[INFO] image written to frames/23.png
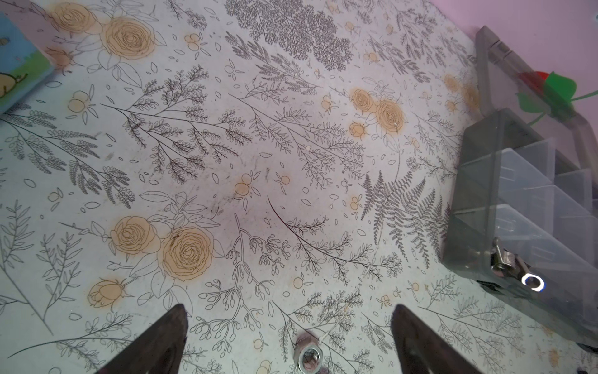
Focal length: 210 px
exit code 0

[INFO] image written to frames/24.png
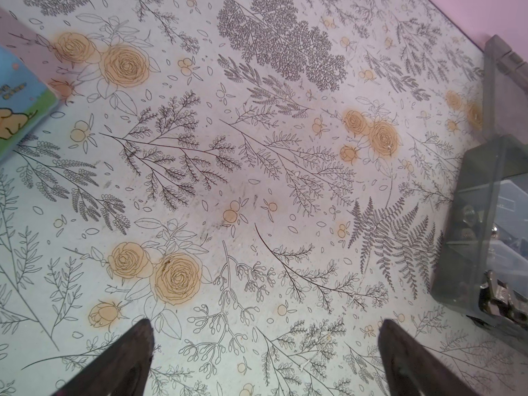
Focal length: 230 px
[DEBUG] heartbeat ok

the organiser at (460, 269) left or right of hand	right
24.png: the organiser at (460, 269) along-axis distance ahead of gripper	4.7 inches
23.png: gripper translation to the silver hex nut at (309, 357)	right 0.7 inches, down 4.3 inches and forward 1.7 inches
